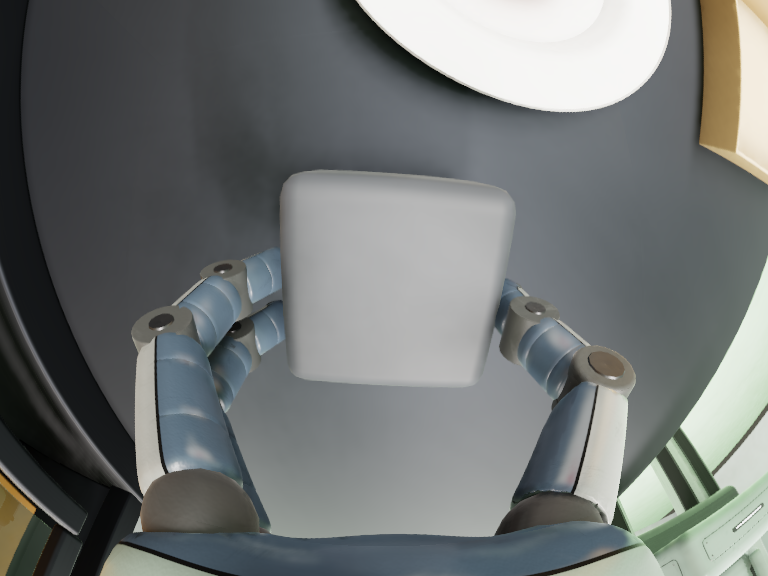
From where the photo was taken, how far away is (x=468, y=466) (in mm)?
271

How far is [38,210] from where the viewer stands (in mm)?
148

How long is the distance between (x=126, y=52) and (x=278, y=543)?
22.7cm

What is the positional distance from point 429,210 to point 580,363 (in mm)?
63

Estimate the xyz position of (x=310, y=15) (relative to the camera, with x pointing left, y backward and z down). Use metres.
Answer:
(0.035, -0.115, -0.129)

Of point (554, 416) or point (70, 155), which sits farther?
point (70, 155)

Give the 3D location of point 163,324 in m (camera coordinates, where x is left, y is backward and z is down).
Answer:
(0.054, -0.067, 0.009)

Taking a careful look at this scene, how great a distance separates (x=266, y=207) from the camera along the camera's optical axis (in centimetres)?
16.0

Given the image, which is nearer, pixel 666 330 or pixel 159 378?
pixel 159 378

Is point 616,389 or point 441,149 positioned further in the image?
point 441,149

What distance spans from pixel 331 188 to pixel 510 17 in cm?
12.5

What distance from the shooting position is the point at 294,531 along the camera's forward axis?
357 mm

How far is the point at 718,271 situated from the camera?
0.588ft

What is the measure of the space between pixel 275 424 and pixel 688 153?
36.6 centimetres

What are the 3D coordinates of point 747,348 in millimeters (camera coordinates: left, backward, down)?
(-2606, -1279, 434)

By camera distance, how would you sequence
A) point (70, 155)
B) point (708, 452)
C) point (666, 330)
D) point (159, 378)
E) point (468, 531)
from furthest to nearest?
point (708, 452) > point (468, 531) > point (666, 330) > point (70, 155) > point (159, 378)

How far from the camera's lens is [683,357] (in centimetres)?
22.2

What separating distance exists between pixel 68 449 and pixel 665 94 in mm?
620

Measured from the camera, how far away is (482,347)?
11.7 centimetres

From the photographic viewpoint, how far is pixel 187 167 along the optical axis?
5.80 inches

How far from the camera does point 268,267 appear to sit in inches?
4.31

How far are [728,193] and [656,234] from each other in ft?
0.316

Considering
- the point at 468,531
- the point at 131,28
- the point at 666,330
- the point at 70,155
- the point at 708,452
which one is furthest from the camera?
the point at 708,452
